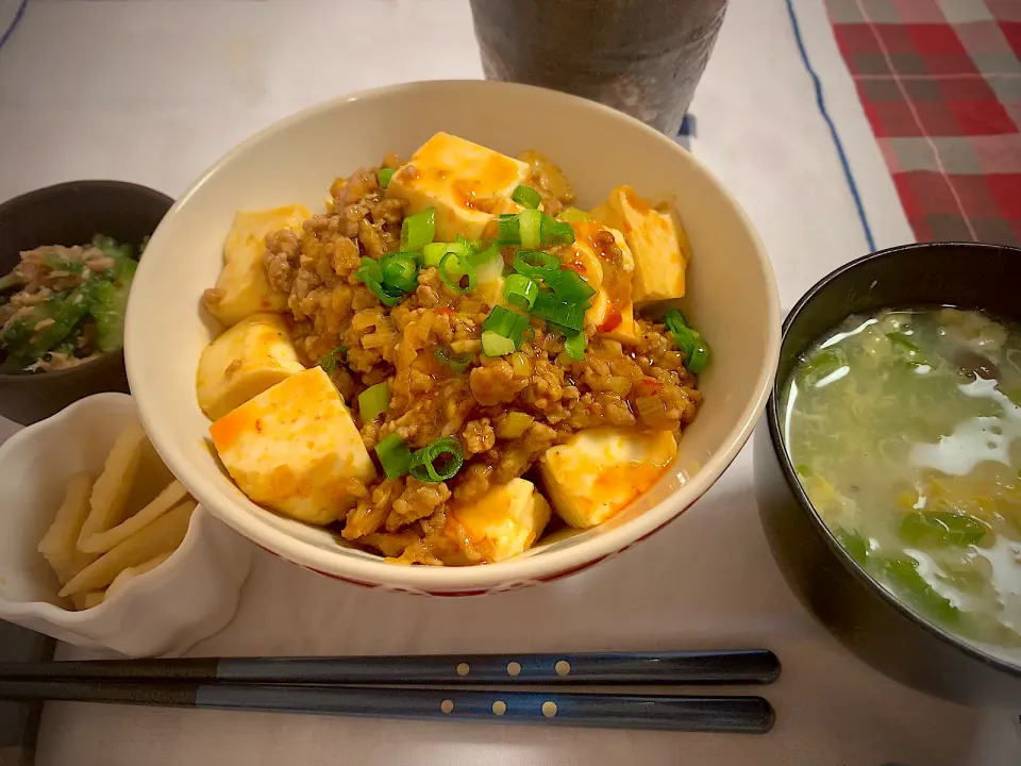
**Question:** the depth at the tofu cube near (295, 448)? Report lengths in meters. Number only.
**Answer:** 0.226

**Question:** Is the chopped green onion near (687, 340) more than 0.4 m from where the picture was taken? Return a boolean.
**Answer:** false

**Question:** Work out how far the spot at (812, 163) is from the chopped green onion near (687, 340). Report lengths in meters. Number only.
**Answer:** 0.158

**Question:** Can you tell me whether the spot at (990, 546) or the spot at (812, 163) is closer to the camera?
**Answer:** spot at (990, 546)

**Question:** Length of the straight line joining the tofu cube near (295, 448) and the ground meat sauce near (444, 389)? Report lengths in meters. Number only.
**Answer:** 0.038

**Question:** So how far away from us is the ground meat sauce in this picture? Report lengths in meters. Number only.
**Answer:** 0.234

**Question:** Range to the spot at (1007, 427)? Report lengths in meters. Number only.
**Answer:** 0.277

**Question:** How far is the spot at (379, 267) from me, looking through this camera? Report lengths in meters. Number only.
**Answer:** 0.247

